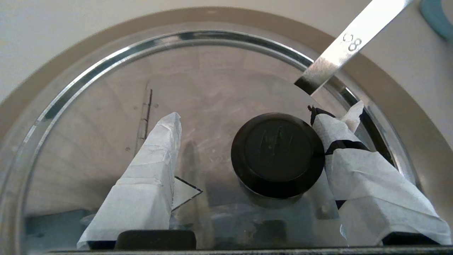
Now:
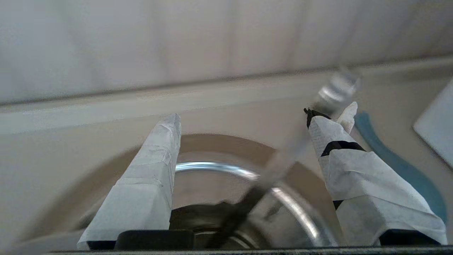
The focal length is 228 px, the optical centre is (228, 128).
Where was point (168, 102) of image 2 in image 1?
out of view
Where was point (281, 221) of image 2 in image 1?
[328, 107]
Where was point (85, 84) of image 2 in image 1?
out of view
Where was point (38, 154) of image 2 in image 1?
[31, 17]
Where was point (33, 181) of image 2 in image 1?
[26, 44]
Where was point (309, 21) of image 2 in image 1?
out of view
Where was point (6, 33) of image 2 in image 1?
out of view
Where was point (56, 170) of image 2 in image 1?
[54, 34]
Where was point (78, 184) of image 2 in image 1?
[79, 47]
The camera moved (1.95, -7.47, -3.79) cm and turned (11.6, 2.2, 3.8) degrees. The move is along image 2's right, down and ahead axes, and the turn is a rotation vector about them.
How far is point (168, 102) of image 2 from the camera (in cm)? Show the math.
Match in image 1: out of view, so can't triangulate
Depth by eye: about 29.4 cm
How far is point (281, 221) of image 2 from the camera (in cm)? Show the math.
Match in image 1: (328, 107)
Lens distortion: small
With the camera's turn undone = (328, 107) rotated by (-11.6, -2.2, -3.8) degrees = (318, 147)
Shift in y = 147 - 221 = -74 px
Pixels from centre = 147 - 128 = 19 px
Depth = (focal length * move down - pixels from centre * move ahead) / shift = (228 * (-7.47) - 19 * (-3.79)) / (-74) = (-1703.16 - (-72.01)) / (-74) = -1631.15 / (-74) = 22.0 cm
